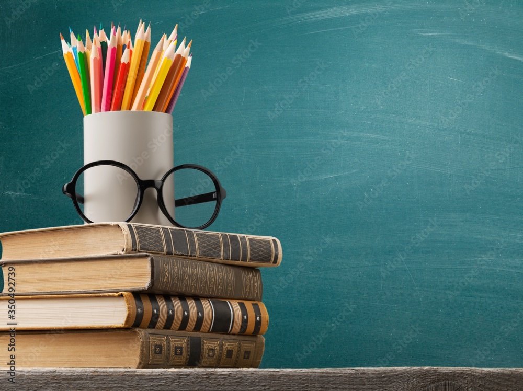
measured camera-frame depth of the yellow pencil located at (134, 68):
0.918 m
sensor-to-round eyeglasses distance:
0.902 m
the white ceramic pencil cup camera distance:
0.892 m
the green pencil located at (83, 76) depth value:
0.926 m
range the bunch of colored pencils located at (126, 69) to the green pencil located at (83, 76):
0.041 m
